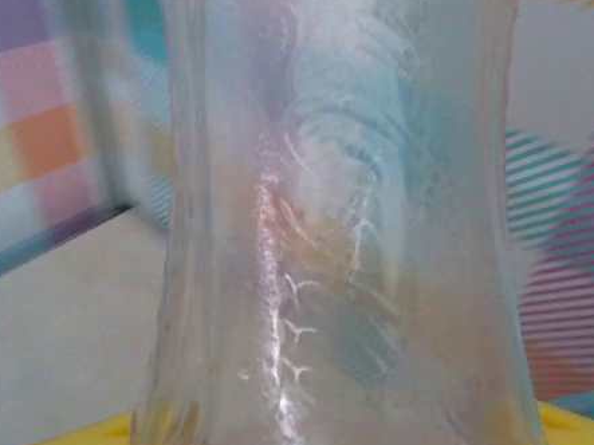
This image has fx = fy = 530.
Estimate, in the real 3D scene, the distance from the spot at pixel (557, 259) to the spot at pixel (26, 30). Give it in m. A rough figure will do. 0.64 metres
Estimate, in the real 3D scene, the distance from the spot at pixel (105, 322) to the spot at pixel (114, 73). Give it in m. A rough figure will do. 0.32 metres
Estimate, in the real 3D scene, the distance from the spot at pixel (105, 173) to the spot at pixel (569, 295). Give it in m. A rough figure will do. 0.68 metres
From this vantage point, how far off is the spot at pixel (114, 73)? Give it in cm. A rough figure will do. 70 centimetres
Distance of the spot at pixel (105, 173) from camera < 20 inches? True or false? false
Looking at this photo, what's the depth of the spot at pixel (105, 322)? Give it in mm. 648 millimetres
